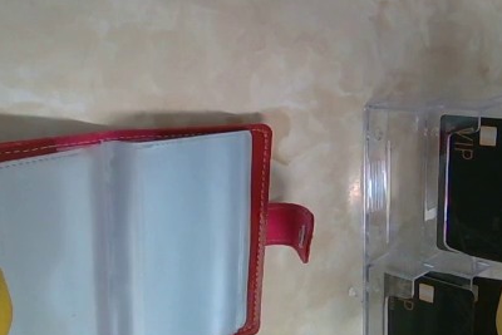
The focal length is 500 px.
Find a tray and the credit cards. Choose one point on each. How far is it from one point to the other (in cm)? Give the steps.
Tray: at (374, 187), depth ≈ 29.9 cm
Credit cards: at (491, 187), depth ≈ 27.9 cm
Offset in the image plane ≈ 6.2 cm
Depth offset = 29.9 - 27.9 = 2.0 cm
Total distance = √(offset in the image plane² + depth offset²) = √(6.2² + 2.0²) = 6.5 cm
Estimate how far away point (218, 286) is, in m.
0.217
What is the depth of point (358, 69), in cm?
27.6
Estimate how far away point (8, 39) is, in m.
0.163
